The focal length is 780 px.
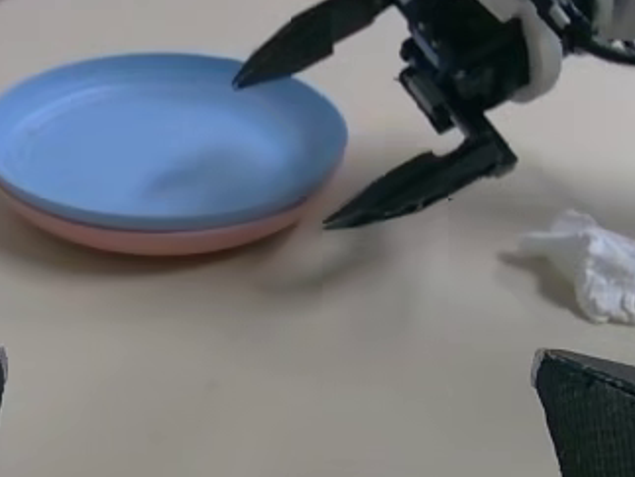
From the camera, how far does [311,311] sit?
33.1 centimetres

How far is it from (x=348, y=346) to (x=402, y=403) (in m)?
0.04

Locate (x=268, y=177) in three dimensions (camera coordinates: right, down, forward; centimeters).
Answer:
(-2.5, -3.1, 40.3)

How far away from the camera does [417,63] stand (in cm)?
34.4

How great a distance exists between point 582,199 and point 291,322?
0.618 ft

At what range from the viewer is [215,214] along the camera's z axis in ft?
1.11

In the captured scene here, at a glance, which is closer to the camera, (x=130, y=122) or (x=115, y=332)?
(x=115, y=332)

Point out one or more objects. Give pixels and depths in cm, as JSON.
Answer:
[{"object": "pink plate", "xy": [156, 242], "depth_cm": 33.5}]

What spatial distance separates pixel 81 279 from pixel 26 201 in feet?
0.14

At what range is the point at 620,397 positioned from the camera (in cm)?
8.8

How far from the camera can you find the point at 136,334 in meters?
0.30

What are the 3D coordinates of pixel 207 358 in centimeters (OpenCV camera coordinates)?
(-4.3, 4.7, 29.9)

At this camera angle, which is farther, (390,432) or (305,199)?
(305,199)

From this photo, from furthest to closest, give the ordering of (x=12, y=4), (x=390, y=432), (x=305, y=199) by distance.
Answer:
1. (x=12, y=4)
2. (x=305, y=199)
3. (x=390, y=432)

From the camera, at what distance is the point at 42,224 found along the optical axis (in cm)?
33.7

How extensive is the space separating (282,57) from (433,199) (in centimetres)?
10.3

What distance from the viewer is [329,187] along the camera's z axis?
1.363ft

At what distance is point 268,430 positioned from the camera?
27.2 centimetres
